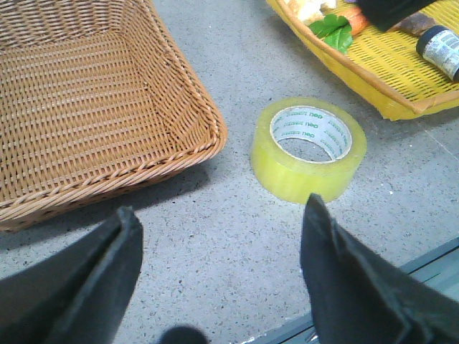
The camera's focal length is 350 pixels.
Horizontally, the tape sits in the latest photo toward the right.
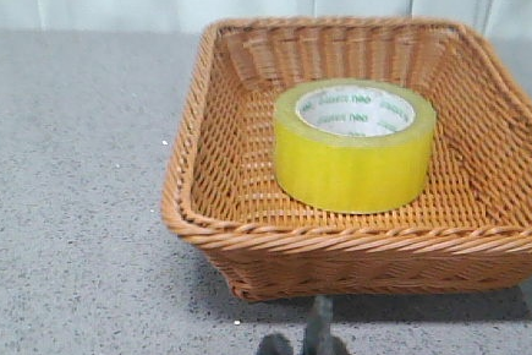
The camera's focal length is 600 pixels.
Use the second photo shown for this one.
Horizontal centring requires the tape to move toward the left.
